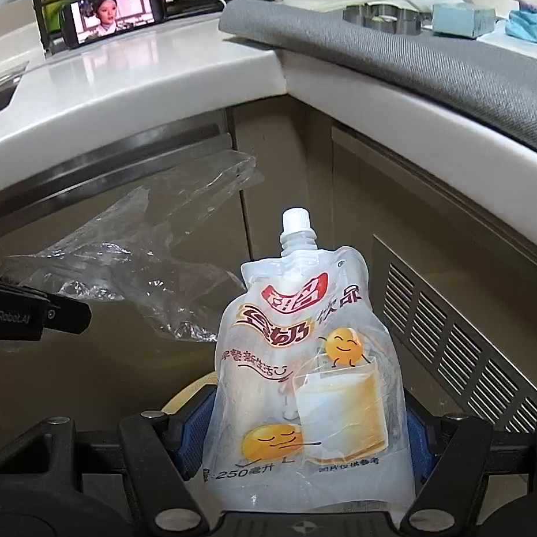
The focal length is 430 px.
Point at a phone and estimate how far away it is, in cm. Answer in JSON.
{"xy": [106, 13], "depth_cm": 50.8}
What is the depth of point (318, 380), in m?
0.142
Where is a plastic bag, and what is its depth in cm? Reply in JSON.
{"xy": [308, 422], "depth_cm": 12.8}
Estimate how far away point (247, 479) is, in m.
0.114
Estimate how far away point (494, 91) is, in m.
0.177
